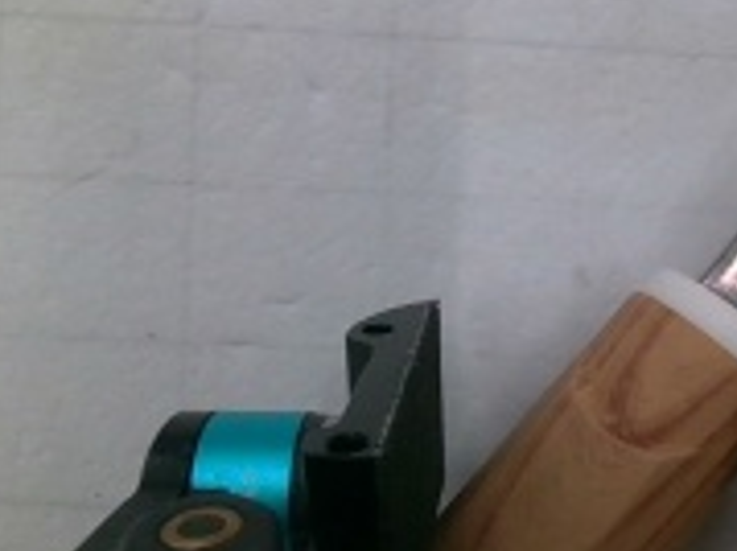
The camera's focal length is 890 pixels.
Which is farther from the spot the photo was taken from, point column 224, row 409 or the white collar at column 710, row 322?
Point column 224, row 409, by depth.
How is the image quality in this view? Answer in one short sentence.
The picture is rather soft and blurry, with dull lighting.
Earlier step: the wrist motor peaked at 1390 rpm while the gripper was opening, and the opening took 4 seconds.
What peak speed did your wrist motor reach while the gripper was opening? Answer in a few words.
1390 rpm
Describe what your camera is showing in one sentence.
A black gripper part with a shiny teal band is at the bottom of the view, beside a brown wood-grained handle with a white collar and a bit of metal at its end, against a pale grey surface with faint lines.
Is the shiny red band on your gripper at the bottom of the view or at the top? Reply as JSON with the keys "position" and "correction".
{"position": "bottom", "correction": "The shiny band is teal, not red."}
